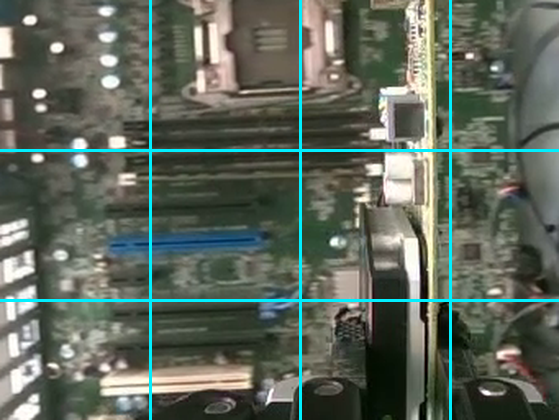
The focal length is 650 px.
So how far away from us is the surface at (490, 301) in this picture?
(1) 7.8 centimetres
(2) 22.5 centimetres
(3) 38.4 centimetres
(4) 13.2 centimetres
(3)
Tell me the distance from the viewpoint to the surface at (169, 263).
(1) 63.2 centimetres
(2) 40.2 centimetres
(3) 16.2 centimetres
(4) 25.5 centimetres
(2)
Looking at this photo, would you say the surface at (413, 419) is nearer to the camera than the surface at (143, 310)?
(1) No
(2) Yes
(2)
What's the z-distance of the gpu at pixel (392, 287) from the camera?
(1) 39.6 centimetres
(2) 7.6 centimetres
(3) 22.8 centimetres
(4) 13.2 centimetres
(4)
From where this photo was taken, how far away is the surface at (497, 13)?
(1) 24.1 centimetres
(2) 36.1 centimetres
(2)
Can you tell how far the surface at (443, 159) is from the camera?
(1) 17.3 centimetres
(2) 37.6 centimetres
(2)
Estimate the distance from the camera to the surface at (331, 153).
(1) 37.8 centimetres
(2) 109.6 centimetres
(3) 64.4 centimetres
(1)
